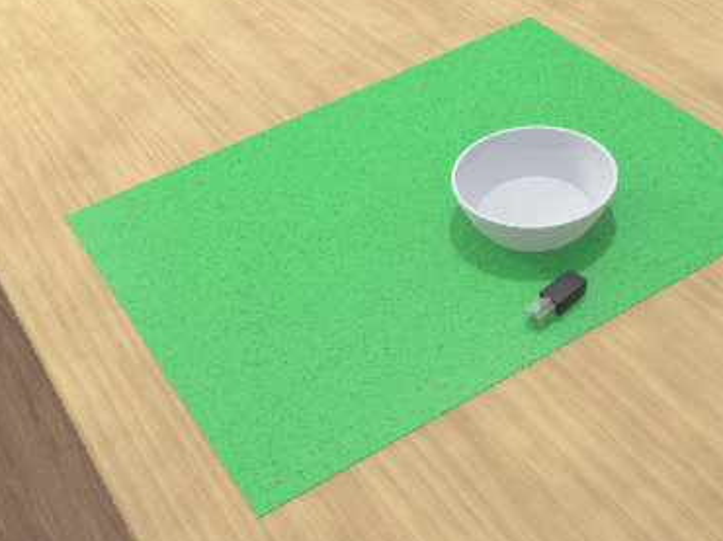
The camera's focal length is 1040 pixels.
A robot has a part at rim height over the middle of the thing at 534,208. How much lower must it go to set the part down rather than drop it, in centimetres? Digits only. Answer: 3
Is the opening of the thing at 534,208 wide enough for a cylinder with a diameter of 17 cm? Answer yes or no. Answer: no
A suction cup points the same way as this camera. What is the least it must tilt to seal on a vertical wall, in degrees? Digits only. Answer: 42
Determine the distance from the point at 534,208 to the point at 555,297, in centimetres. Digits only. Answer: 9
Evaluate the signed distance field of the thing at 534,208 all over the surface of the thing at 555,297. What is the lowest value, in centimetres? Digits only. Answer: 2
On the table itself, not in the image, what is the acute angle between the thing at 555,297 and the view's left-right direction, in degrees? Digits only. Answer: 42
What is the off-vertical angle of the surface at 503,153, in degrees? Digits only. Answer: 24
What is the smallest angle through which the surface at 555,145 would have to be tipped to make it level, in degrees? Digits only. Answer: 69
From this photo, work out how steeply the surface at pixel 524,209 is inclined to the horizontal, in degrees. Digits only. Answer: 0
